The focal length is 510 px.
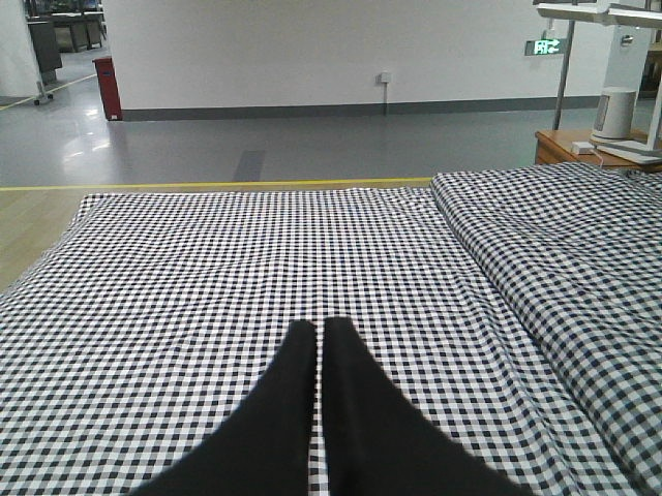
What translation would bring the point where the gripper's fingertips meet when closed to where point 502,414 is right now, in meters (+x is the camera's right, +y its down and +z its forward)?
(0.245, 0.219, 0.570)

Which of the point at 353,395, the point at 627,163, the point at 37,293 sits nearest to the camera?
the point at 353,395

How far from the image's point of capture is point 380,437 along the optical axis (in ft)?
0.235

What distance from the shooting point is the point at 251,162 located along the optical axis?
10.895ft

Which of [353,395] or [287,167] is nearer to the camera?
[353,395]

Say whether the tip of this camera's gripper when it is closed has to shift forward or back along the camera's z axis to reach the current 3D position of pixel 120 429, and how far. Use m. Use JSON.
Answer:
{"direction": "forward", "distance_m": 0.563}

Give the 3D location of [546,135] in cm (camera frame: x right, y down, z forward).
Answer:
(86.8, -35.2, 196.1)

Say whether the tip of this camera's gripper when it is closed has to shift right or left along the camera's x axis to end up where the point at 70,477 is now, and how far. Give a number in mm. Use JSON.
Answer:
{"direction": "left", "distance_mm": 295}

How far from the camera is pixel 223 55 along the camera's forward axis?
4.230 m

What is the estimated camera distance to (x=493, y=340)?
818mm

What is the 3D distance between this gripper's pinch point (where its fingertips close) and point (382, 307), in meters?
0.828

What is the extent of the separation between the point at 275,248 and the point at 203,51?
137.98 inches

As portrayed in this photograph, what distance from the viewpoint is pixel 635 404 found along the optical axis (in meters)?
0.610

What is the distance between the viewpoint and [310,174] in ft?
10.135

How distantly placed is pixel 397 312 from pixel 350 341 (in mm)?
831

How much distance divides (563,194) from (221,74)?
3588 millimetres

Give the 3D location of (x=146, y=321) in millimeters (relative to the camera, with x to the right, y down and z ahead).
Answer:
(-302, 165, 910)

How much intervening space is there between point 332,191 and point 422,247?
16.29 inches

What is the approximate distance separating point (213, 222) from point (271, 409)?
49.26 inches

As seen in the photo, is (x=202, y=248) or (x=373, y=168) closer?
(x=202, y=248)

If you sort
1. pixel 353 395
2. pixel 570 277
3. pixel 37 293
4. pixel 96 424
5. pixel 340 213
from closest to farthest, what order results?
pixel 353 395, pixel 96 424, pixel 570 277, pixel 37 293, pixel 340 213

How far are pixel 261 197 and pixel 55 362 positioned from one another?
74.3 centimetres

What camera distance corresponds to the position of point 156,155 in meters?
3.552

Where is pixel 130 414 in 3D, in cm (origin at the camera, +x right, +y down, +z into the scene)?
(-25.5, 25.5, 70.7)

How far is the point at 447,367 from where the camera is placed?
2.559 ft

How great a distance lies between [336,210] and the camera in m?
1.352
